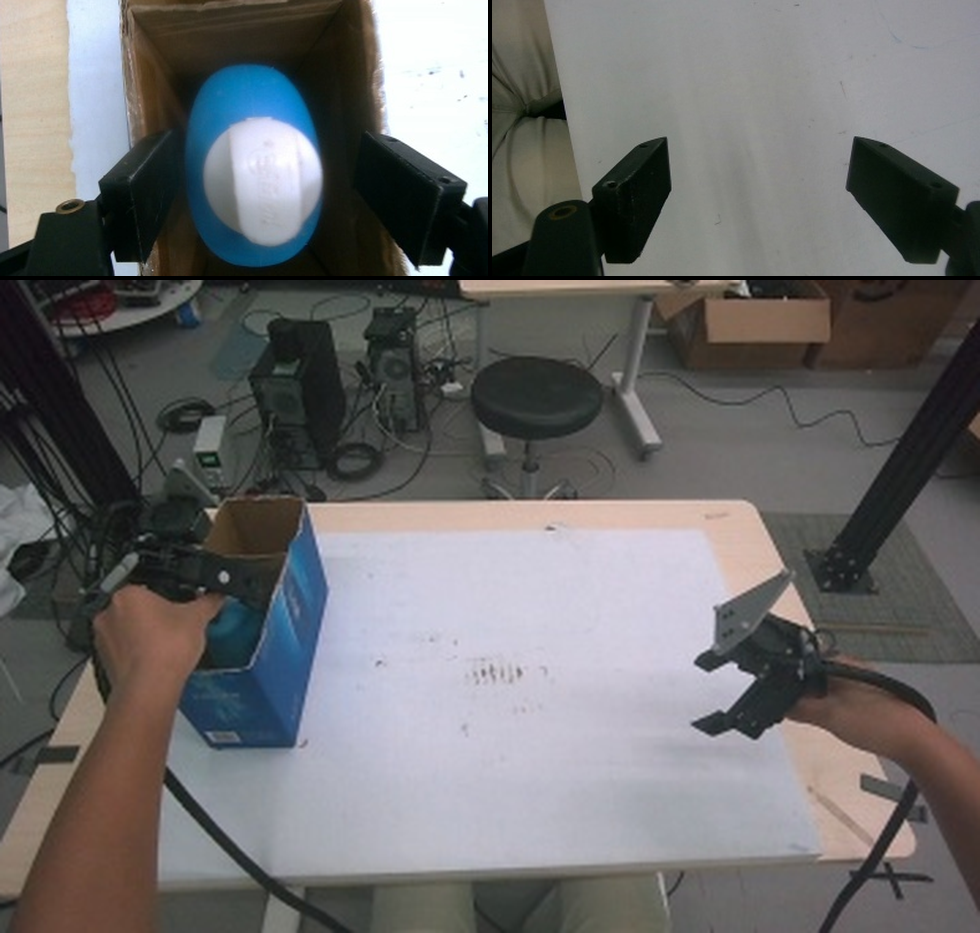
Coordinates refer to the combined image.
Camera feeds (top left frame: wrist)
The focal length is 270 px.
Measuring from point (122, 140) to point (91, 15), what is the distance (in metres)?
0.134

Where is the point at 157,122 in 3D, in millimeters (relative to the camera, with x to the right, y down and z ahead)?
(-35, -6, 108)

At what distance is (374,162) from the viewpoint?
87mm

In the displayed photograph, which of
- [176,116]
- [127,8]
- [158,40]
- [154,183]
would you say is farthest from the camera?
[176,116]

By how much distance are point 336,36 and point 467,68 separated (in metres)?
0.237

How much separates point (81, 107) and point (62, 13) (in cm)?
11.1

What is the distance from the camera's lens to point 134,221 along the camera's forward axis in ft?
0.223

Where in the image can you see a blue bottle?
[251,169]

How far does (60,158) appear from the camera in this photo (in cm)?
26.9

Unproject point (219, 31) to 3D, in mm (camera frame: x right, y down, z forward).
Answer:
(-12, -50, 127)

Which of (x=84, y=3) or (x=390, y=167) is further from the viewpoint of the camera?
(x=84, y=3)

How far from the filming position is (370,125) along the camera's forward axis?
11.0cm

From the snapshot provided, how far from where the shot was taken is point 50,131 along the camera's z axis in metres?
0.271

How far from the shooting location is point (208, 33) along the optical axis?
12.7 centimetres

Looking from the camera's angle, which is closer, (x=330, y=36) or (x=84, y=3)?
(x=330, y=36)

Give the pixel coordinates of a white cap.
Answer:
(261, 180)

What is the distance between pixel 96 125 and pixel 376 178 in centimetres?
25.9

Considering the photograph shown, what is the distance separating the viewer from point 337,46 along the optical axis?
13.3 cm

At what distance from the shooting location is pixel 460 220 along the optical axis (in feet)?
0.212
